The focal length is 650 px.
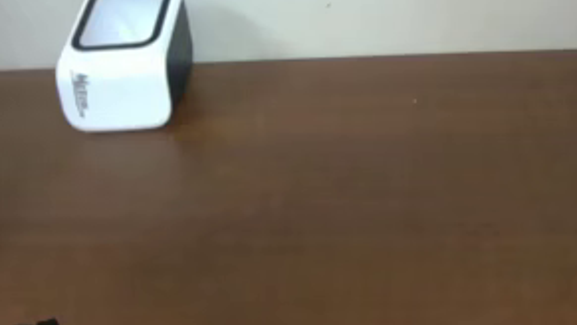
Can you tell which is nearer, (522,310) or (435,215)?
(522,310)

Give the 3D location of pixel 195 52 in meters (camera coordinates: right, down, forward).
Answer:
(-0.093, -0.113, 0.666)

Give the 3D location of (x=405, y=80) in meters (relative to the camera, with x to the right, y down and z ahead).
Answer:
(0.106, -0.074, 0.570)

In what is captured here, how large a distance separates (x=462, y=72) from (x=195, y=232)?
292 millimetres

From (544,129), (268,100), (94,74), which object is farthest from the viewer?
(268,100)

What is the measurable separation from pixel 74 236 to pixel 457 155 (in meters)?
0.264

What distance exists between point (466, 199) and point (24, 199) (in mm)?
310

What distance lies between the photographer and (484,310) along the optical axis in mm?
327

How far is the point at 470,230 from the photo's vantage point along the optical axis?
1.254ft

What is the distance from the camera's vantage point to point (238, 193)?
45.2 cm

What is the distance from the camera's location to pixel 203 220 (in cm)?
43.1

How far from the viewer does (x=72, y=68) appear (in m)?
0.533

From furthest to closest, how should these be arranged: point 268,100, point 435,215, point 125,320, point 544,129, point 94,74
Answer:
point 268,100 > point 94,74 > point 544,129 > point 435,215 > point 125,320

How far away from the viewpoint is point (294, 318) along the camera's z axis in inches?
13.58

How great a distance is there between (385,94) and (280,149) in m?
0.117

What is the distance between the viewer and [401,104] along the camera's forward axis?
1.749 feet

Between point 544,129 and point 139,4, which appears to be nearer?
point 544,129

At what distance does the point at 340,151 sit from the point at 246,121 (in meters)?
0.098

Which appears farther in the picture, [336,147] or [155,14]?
[155,14]

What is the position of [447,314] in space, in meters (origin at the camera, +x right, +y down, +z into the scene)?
(0.083, 0.079, 0.330)

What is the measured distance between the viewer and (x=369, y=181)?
44.1 cm

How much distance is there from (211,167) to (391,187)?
5.40 inches

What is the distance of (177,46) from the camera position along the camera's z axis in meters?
0.564
